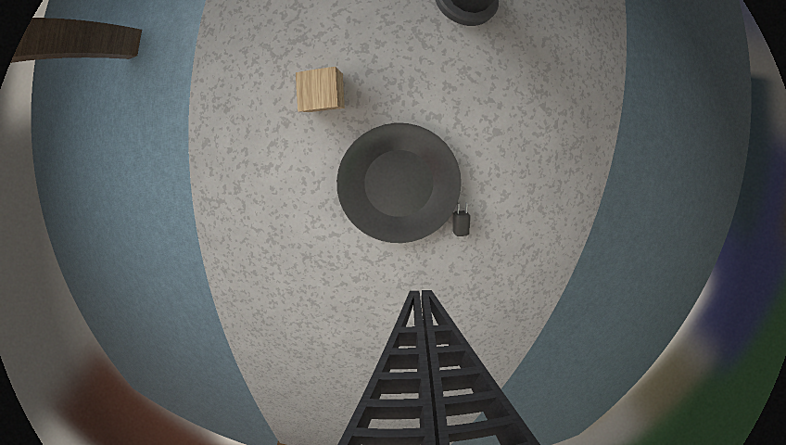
Among the block and the point at (301, 126), the end effector's fingertips are closer to the block.
From where the picture was taken, the plug is about 367 mm away.
Ignoring sideways offset, the plate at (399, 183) is ahead of the fingertips along the tool axis by 262 mm.
Measured from the fingertips, the point at (344, 177) is 269 mm away.
